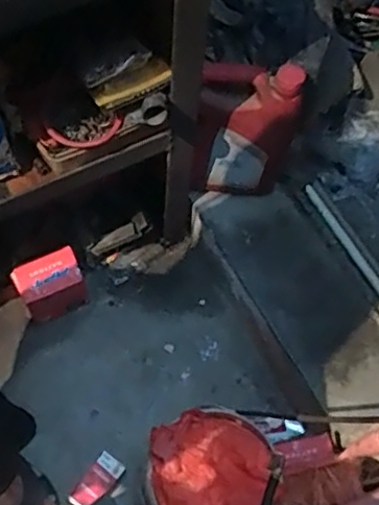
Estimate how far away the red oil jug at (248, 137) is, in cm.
115.5
